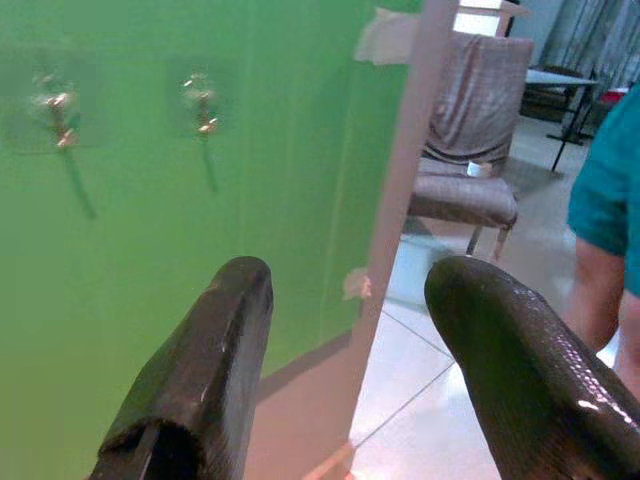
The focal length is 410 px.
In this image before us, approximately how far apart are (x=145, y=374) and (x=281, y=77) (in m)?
0.288

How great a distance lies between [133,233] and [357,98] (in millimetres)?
228

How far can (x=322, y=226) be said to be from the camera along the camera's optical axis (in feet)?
1.395

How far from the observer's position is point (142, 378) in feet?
0.210

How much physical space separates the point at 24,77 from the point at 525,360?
0.844 feet

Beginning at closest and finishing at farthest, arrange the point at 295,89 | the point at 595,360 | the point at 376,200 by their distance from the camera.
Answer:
the point at 595,360 < the point at 295,89 < the point at 376,200

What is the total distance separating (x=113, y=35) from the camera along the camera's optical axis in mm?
227

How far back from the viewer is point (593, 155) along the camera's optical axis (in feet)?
2.198

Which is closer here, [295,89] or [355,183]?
[295,89]

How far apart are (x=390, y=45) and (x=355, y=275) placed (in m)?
0.265

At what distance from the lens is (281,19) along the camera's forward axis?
29.1 cm

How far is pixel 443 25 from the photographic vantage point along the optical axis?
42.3 centimetres

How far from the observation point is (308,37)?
313mm

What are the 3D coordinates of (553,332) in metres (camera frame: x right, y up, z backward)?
(0.038, -0.015, -0.067)

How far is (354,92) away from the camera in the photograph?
1.219 ft

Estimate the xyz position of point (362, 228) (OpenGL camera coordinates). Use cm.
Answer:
(4.7, 1.4, -47.9)

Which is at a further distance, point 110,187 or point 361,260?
point 361,260

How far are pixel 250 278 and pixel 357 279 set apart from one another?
444 millimetres

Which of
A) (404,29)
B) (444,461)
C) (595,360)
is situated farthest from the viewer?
(444,461)

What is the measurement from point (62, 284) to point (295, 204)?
0.647ft

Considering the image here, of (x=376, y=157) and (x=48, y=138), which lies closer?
(x=48, y=138)

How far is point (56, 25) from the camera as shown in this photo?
209 millimetres

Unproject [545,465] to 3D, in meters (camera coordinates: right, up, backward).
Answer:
(0.034, -0.034, -0.061)
